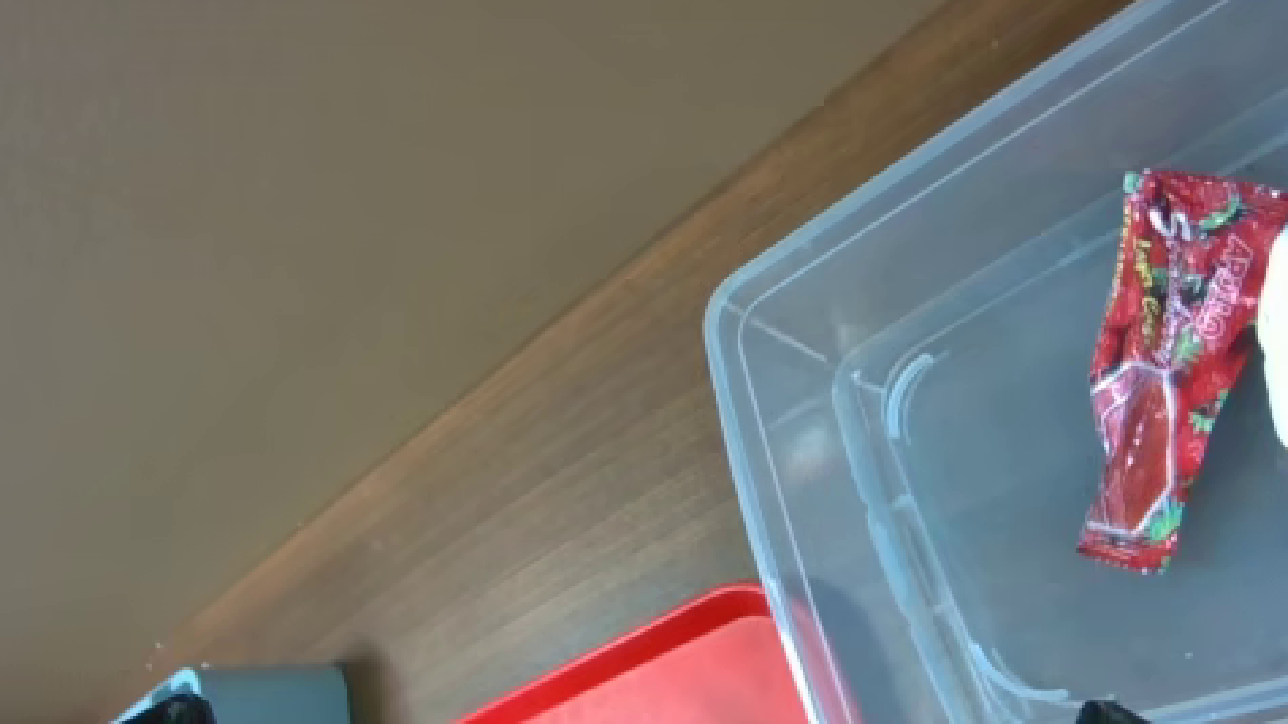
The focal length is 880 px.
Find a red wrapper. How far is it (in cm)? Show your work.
Location: (1202, 220)
Opposite edges: (1141, 571), (1219, 180)
Size in pixels = √((1219 − 1141)² + (571 − 180)²) = 399 px
Physical size ≈ 13.4 cm
Distance = focal length × physical size ÷ size in pixels = 880 × 13.4 ÷ 399 = 29.6 cm
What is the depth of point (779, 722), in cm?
38.5
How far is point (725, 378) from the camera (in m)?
0.318
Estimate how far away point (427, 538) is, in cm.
58.8
